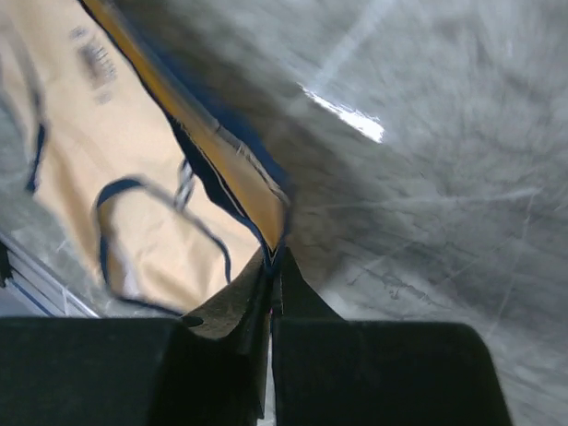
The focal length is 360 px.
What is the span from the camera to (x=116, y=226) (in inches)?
10.03

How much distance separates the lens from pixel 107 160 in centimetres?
22.8

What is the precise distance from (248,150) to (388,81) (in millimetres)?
71

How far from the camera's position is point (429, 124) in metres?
0.130

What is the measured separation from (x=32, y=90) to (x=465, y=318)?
0.293m

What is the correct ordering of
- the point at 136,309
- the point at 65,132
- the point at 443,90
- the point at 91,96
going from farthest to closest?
1. the point at 136,309
2. the point at 65,132
3. the point at 91,96
4. the point at 443,90

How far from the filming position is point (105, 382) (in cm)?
3.0

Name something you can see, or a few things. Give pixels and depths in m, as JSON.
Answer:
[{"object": "underwear", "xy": [124, 165], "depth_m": 0.219}]

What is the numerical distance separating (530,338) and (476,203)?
61 mm

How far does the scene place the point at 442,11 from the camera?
115 mm

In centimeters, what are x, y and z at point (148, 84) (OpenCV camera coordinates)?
(-6.3, -6.0, 16.8)

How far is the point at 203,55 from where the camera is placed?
16.8 cm

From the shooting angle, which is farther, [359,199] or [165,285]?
[165,285]

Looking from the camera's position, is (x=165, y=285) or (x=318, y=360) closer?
(x=318, y=360)

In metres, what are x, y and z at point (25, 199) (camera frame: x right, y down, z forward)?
(-0.236, -0.012, 0.329)

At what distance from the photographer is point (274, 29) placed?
146 mm

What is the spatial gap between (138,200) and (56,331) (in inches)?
8.19

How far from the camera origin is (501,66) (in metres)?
0.113
